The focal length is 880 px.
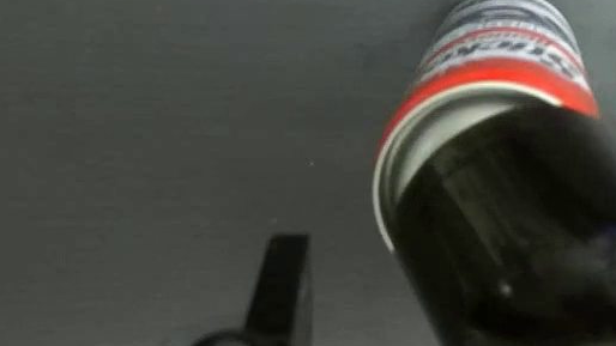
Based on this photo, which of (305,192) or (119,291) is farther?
(119,291)

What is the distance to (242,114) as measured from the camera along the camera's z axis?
0.348 m

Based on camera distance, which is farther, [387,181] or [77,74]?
[77,74]

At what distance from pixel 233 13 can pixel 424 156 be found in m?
0.176

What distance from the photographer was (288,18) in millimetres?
330

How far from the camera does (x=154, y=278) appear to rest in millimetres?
382

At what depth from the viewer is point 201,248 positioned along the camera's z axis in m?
0.372

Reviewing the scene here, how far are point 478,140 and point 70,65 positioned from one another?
0.231 m

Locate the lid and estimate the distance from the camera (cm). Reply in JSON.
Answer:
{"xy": [562, 252], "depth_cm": 14.1}

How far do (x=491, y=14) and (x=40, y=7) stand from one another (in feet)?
0.602

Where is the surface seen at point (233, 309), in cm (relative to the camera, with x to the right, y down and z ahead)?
(-3.1, 5.8, 37.8)

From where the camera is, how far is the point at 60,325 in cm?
40.1

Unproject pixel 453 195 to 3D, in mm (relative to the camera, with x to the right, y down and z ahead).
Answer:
(27, 4, 162)

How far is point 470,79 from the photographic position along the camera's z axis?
7.33 inches

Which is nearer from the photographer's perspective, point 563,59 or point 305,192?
point 563,59

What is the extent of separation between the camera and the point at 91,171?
1.216 feet

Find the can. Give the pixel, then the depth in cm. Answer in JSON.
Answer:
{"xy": [499, 54], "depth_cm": 20.1}

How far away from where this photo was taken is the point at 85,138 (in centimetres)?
36.6
